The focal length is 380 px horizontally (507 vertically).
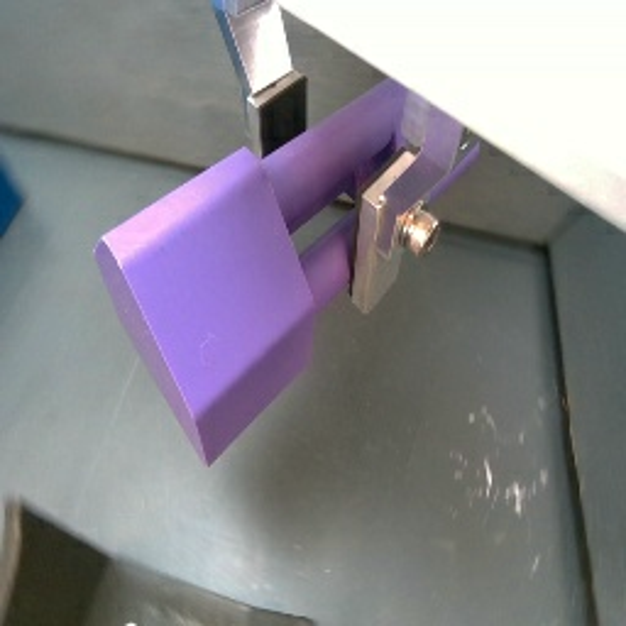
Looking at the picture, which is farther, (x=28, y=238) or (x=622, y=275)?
(x=28, y=238)

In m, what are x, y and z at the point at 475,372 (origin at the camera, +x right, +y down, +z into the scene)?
(0.102, 0.027, 0.229)

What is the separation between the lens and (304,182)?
0.372ft

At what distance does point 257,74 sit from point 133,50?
228mm

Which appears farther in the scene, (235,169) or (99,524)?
(99,524)

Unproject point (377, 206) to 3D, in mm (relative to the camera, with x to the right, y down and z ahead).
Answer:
(19, -22, 103)

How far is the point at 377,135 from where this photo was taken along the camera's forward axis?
0.416ft

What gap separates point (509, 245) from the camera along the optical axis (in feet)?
0.894

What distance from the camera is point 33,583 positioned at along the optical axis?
134 millimetres

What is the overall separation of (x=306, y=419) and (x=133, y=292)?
0.488 feet

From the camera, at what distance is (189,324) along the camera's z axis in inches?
3.42

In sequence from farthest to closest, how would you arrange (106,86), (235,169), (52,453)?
1. (106,86)
2. (52,453)
3. (235,169)

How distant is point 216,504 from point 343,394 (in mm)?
83

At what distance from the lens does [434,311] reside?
0.814ft

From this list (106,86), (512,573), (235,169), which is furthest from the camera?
(106,86)

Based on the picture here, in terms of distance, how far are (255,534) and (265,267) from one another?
131mm

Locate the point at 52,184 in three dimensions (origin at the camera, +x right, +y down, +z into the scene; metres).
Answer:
(-0.205, -0.078, 0.306)

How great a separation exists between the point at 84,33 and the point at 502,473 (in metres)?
0.379

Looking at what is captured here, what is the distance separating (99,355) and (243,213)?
0.185m

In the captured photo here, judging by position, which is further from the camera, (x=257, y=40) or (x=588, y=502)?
(x=588, y=502)

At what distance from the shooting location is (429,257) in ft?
0.882

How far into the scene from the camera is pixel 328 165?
0.118 m

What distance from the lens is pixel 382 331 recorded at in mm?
242
